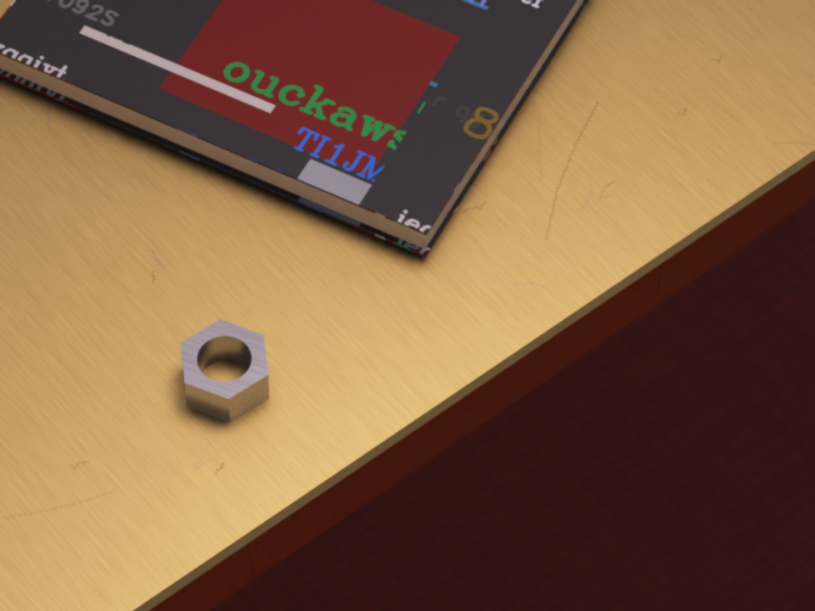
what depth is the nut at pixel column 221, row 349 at approx. 43.1 inches
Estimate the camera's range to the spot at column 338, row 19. approx. 45.7 inches
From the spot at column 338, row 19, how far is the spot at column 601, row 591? approx. 26.6 inches
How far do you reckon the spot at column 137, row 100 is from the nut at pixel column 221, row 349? approx. 3.8 inches
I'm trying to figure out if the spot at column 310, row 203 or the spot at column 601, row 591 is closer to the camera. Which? the spot at column 310, row 203
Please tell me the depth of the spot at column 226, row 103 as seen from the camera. approx. 44.9 inches
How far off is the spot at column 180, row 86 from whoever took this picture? approx. 45.0 inches
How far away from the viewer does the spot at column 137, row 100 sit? approx. 44.9 inches
